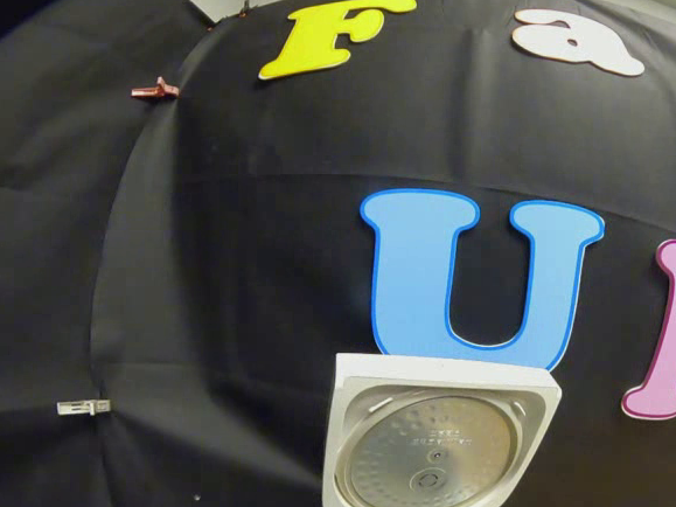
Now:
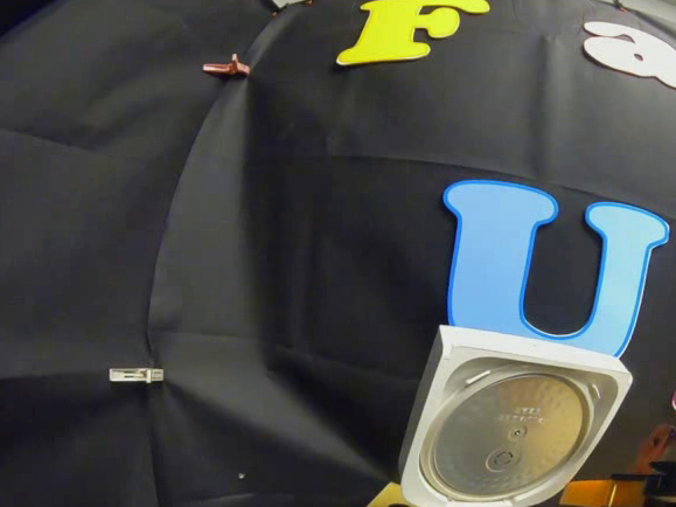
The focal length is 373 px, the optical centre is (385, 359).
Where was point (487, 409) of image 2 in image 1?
[398, 434]
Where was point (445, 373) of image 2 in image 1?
[342, 404]
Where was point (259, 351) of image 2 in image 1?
[200, 375]
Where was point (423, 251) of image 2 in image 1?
[345, 267]
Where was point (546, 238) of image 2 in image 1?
[469, 245]
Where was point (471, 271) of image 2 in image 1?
[392, 285]
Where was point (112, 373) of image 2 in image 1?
[60, 406]
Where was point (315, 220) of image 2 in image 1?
[240, 242]
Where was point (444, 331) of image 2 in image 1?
[341, 360]
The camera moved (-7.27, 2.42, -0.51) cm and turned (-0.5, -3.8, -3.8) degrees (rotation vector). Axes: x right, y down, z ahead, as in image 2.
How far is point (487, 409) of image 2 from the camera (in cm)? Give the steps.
Same point in image 1: (398, 434)
Lens distortion: too large to triangulate
Estimated depth ≈ 37.0 cm
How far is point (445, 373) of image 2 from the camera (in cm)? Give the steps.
Same point in image 1: (342, 404)
Lens distortion: too large to triangulate
Estimated depth ≈ 33.1 cm
